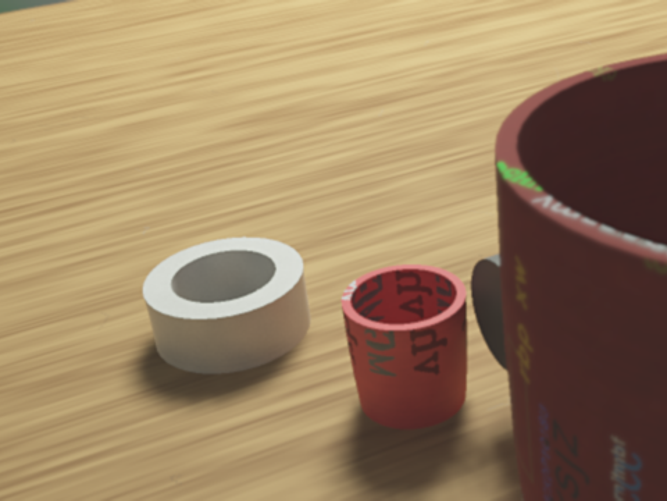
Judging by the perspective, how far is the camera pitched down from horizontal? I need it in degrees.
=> 28°.
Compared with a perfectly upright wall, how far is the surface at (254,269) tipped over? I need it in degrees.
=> 0°.
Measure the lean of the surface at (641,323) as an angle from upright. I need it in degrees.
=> 0°.
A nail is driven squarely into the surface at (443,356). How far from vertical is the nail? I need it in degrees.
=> 88°.
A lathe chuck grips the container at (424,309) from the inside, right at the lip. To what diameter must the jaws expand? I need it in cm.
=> 3 cm.
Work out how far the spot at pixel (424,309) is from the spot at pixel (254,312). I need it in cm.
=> 5 cm.
